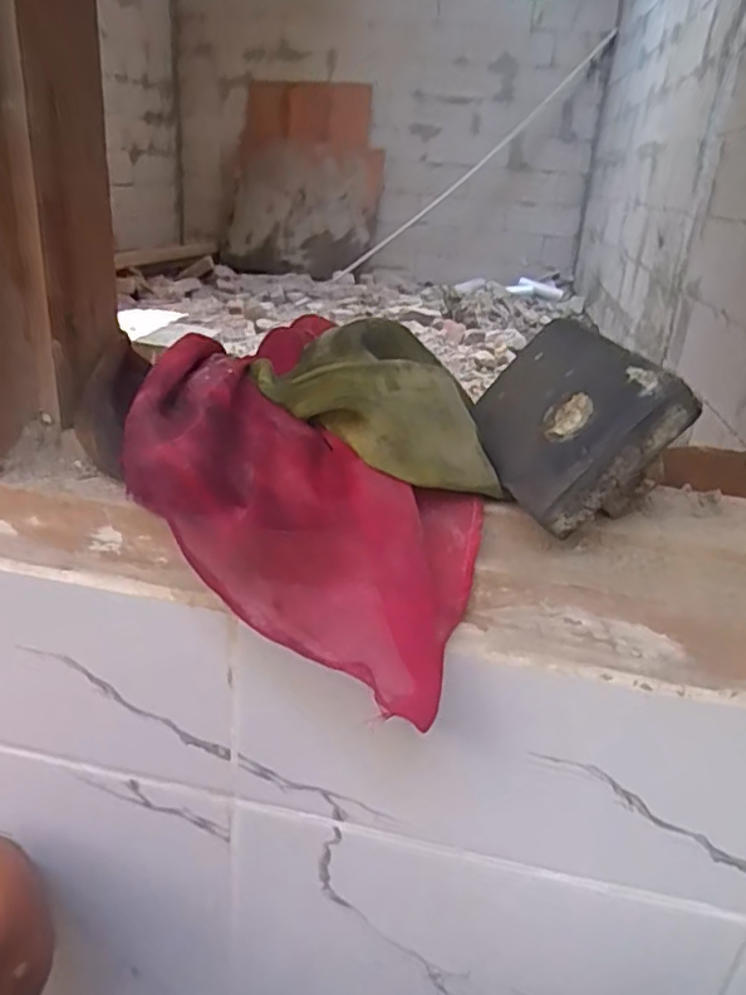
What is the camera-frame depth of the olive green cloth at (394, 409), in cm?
31.7
